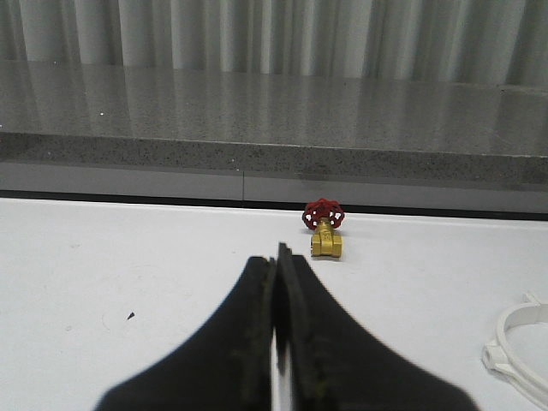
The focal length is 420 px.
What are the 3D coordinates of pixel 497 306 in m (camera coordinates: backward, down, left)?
(-0.417, 0.118, -0.219)

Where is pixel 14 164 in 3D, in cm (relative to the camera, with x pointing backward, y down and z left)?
(-58.9, -3.0, 36.1)

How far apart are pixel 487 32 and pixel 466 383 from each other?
916 mm

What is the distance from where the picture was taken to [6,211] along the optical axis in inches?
22.39

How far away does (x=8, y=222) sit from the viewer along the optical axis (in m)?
0.542

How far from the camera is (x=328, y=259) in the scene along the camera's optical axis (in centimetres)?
48.7

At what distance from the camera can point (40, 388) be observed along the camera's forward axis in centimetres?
31.3

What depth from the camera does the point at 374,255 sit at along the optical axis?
498 millimetres

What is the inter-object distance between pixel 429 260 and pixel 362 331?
1.455 feet

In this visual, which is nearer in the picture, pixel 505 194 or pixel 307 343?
pixel 307 343

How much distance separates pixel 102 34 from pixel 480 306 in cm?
104.7

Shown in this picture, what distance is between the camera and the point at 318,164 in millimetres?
572

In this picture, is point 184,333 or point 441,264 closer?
point 184,333

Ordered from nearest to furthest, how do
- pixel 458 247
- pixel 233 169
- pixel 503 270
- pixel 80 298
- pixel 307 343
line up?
pixel 307 343 → pixel 80 298 → pixel 503 270 → pixel 458 247 → pixel 233 169

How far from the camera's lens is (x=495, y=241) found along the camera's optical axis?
532 mm

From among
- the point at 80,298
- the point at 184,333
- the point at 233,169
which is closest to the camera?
the point at 184,333

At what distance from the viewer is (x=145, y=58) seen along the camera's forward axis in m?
1.086

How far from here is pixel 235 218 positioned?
571 mm

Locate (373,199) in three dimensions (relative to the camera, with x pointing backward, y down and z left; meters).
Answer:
(-0.609, 0.019, -0.144)

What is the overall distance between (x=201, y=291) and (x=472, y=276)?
292mm

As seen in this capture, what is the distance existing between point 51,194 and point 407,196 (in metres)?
0.513

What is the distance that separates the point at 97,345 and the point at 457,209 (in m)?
0.496

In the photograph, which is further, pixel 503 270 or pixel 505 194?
pixel 505 194
